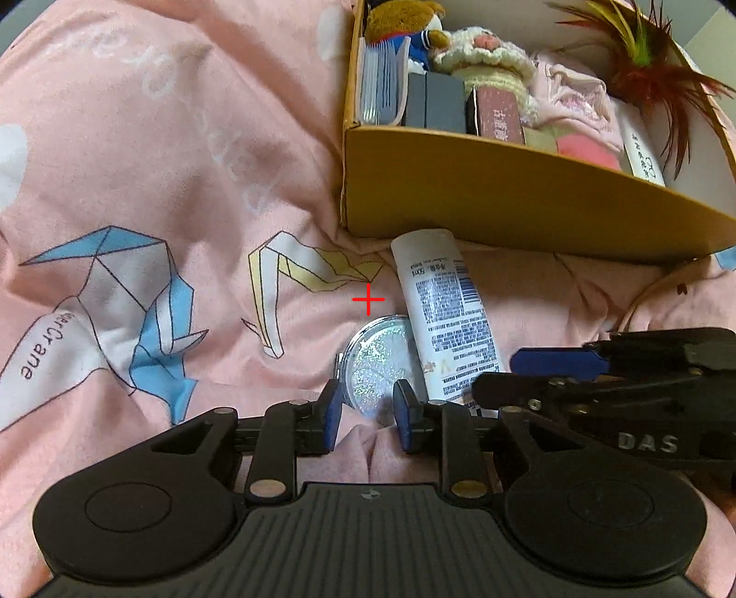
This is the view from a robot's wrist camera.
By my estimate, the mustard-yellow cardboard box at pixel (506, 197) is 6.0 inches from the camera.
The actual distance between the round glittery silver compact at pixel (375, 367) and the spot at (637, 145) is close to 11.9 inches.
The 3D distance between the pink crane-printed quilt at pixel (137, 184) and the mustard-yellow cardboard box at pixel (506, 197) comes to 6.6 inches.
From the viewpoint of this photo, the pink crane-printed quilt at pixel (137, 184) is 4.3 inches away.
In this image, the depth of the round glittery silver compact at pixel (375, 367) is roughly 7.4 inches.
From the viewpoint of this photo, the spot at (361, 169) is 5.5 inches away.
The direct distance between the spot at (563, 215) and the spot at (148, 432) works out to 8.8 inches.
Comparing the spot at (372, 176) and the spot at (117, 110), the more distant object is the spot at (372, 176).
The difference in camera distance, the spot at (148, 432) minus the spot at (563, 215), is -2.2 inches.
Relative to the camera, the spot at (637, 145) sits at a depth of 8.4 inches.
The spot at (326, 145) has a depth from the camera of 7.4 inches.
